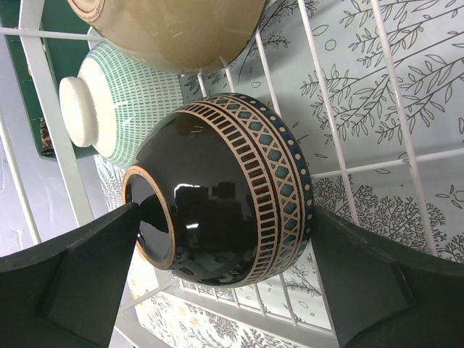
**Question:** Quick one: lateral offset from the jaws to the green-patterned bowl near (117,99) in millimeters? A rough figure will do.
**Answer:** left by 69 millimeters

**Question:** camera to the green-patterned bowl near (117,99) distance pls
Give it in millimeters. A rough figure will do.
**Answer:** about 182 millimeters

